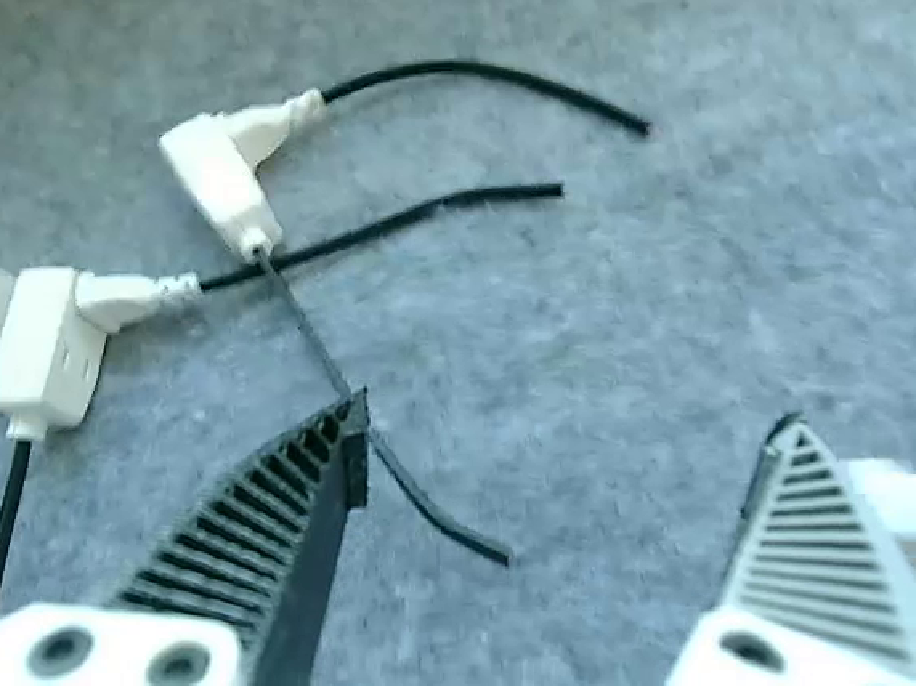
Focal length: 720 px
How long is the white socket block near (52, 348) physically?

55 millimeters

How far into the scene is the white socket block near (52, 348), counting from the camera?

227 millimeters

